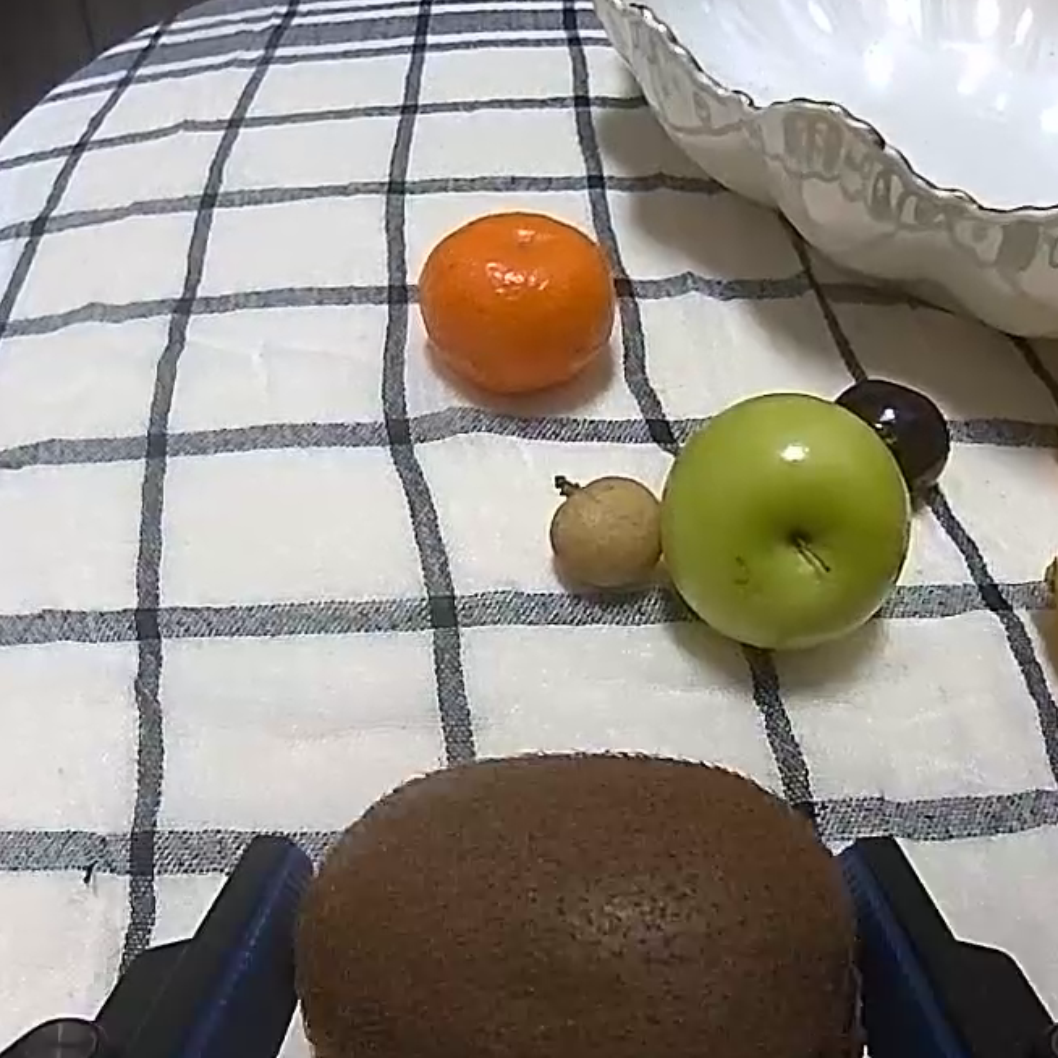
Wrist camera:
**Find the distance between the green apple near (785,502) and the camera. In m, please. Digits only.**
0.173

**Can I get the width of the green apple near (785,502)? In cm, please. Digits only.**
4.7

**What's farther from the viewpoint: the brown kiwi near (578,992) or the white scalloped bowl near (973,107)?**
white scalloped bowl

